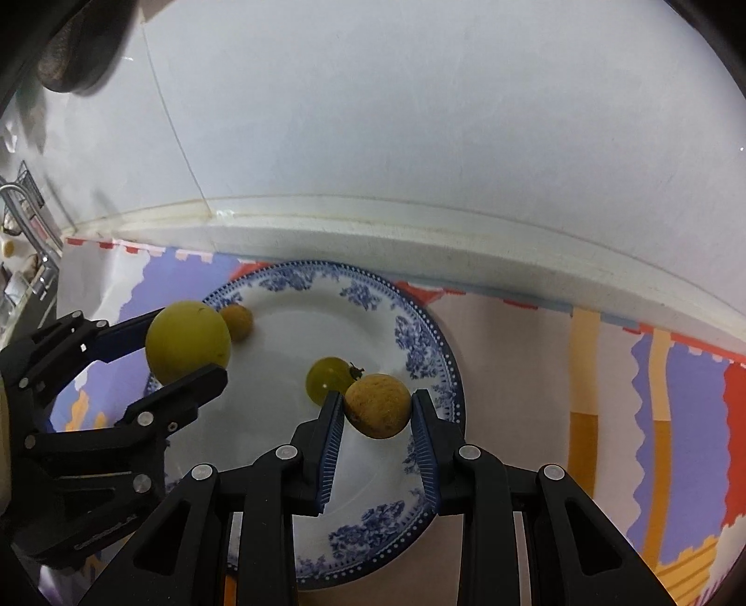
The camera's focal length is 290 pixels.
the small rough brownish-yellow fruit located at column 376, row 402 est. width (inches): 1.0
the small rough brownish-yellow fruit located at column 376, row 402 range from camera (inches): 3.9
